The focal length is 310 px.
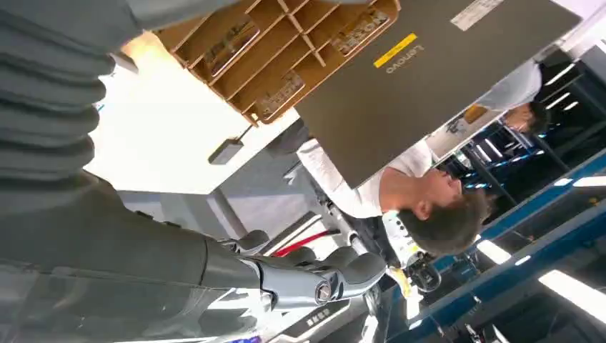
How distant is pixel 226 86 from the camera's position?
321 millimetres

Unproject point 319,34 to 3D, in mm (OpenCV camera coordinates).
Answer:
(16, -145, 322)

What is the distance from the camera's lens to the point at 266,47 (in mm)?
312

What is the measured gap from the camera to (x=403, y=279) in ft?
7.007

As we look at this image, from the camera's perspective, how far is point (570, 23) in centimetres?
38.3

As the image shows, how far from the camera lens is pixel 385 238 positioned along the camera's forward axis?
7.125 feet

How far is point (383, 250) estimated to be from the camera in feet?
7.103

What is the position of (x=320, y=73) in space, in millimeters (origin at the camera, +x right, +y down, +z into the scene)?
(19, -111, 345)

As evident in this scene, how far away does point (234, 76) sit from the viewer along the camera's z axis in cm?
32.0

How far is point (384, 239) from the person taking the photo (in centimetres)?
217.3

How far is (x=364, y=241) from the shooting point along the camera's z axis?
2.162 metres
